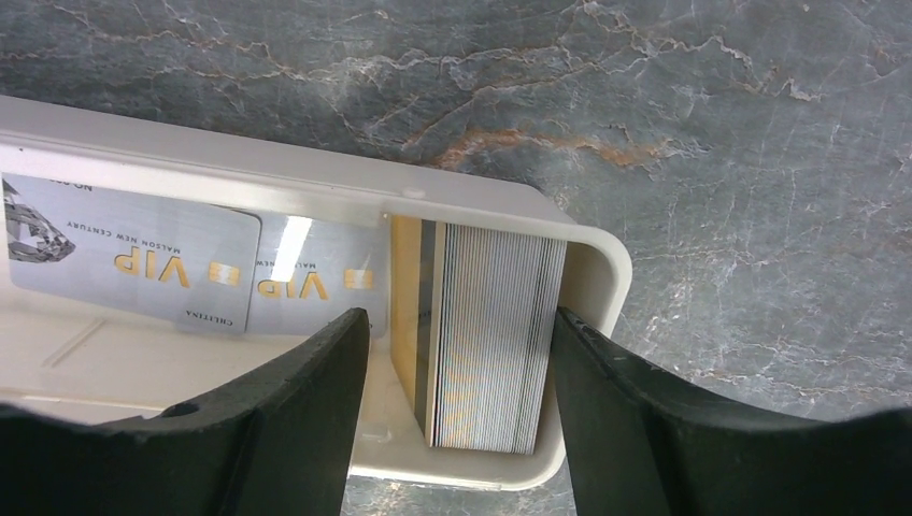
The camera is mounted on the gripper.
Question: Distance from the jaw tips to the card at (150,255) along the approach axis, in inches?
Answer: 1.3 in

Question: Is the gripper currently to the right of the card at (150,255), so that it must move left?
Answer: yes

